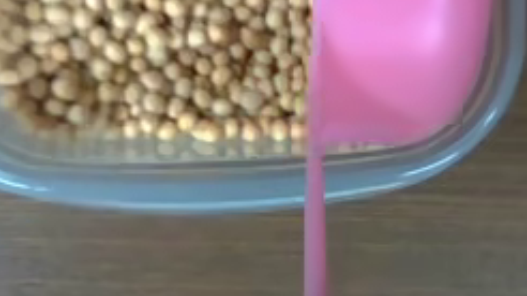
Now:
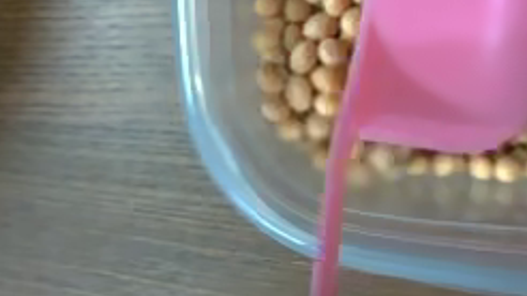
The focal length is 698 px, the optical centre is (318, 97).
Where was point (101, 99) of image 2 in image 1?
out of view
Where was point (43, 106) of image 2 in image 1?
out of view
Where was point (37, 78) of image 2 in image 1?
out of view
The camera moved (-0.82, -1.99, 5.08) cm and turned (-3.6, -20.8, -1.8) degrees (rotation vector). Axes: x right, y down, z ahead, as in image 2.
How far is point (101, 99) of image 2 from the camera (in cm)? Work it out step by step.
Same point in image 1: out of view, so can't triangulate
Depth by eye ≈ 23.4 cm
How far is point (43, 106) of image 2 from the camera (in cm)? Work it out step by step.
Same point in image 1: out of view, so can't triangulate
Depth by eye ≈ 24.1 cm
